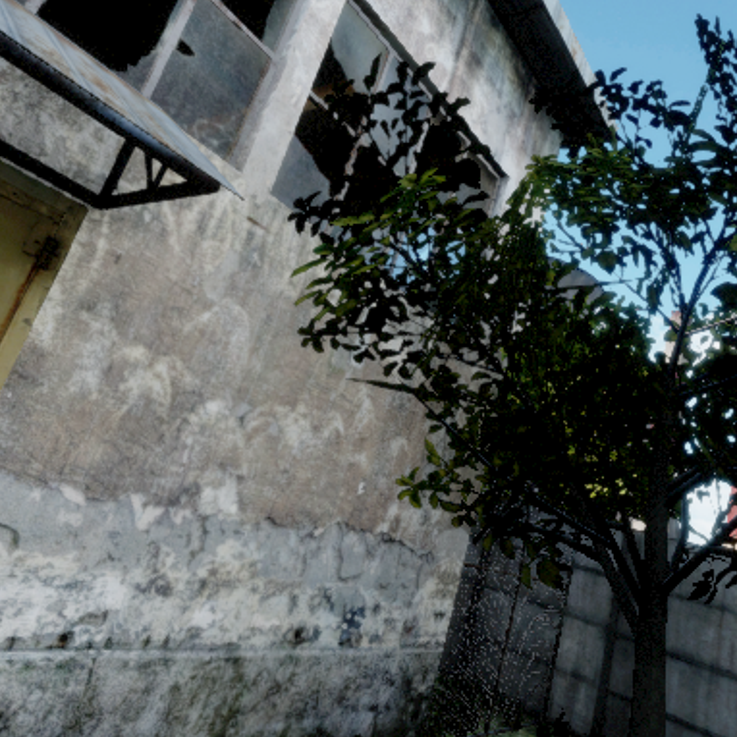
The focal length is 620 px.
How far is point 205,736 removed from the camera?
5976 millimetres

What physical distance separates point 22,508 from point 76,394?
32.7 inches

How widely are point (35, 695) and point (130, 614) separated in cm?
74

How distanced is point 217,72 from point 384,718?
11473 mm

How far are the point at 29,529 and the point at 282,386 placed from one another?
7.70 ft

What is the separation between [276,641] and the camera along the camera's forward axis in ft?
21.3

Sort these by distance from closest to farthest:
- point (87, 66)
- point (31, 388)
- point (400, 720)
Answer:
point (87, 66) < point (31, 388) < point (400, 720)

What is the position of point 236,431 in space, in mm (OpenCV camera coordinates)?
(-1170, 540, 5871)

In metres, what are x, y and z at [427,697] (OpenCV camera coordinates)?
(0.83, 4.28, 8.52)

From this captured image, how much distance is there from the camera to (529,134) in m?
9.37

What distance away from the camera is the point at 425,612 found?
27.3ft

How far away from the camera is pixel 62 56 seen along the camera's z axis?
3.41 meters

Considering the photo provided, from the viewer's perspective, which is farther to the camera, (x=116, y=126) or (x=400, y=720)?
(x=400, y=720)

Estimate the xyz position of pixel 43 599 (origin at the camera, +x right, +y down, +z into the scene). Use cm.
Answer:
(-228, 161, 482)

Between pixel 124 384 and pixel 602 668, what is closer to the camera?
pixel 124 384

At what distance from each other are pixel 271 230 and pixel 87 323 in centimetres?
188

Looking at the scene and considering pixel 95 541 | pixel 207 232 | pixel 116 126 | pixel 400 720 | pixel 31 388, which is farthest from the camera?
pixel 400 720

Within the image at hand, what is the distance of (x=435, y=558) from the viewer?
8381mm

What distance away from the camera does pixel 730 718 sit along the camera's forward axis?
9892mm

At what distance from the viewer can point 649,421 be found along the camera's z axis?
7.63 m

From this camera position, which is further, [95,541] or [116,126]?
[95,541]

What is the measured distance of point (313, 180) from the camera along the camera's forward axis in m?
14.0

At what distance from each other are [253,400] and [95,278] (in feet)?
5.92
